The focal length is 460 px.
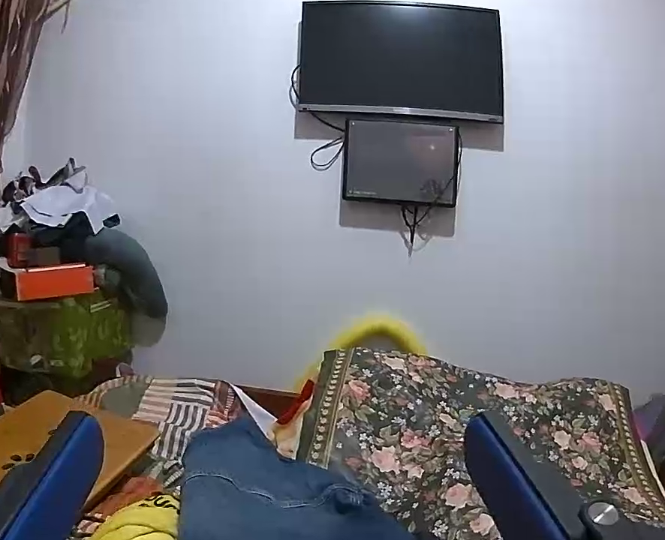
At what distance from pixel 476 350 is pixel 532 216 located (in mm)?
537

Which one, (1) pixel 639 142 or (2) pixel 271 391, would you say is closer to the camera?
(2) pixel 271 391

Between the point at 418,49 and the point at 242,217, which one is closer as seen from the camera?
the point at 418,49

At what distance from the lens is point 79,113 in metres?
1.71

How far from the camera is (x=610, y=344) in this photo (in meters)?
1.59

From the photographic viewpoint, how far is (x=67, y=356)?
133.0cm

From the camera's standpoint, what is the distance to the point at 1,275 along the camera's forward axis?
4.134 feet

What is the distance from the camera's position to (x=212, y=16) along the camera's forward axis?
1612 millimetres

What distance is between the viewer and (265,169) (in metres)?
1.66

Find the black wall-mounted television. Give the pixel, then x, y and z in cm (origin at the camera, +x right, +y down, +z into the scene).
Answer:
(401, 61), at (25.7, -73.4, 149.7)

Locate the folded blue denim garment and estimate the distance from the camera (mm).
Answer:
(293, 526), 419 mm

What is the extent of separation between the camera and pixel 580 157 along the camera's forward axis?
4.994 feet

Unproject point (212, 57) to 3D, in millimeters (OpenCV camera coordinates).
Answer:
(-454, -843, 1632)

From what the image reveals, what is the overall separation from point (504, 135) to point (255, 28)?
3.332ft

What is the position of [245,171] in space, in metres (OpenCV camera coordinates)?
(-0.321, -0.371, 1.672)

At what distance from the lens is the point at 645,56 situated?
1430 mm

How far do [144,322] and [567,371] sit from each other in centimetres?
172.5

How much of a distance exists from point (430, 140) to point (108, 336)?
1352 millimetres

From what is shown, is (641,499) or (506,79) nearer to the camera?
(641,499)
